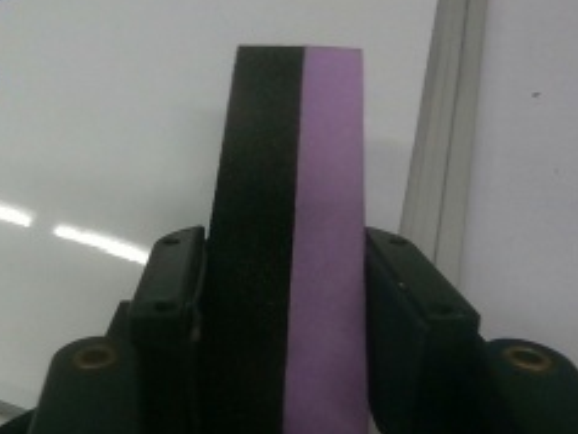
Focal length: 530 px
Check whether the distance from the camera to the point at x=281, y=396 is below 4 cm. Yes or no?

No.

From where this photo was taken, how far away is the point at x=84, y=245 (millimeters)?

149 mm.

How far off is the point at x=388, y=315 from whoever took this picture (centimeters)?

8.3 cm.

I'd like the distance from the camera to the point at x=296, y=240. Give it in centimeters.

9.4 cm.

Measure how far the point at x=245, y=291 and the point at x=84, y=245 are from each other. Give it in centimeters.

8.0 cm.

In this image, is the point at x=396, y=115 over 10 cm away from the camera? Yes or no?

Yes.

